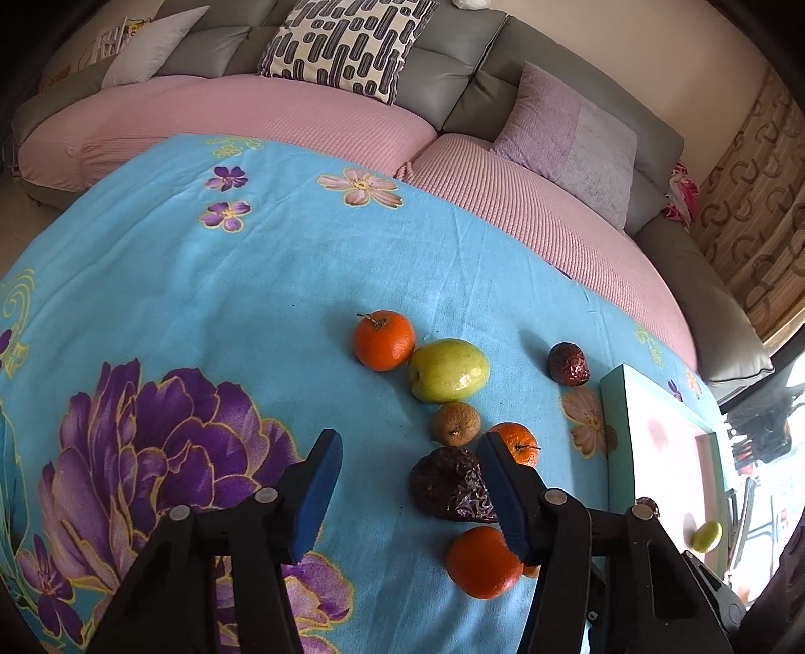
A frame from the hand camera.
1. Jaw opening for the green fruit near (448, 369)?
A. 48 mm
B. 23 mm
A.
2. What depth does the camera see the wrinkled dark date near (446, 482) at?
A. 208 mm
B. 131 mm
B.
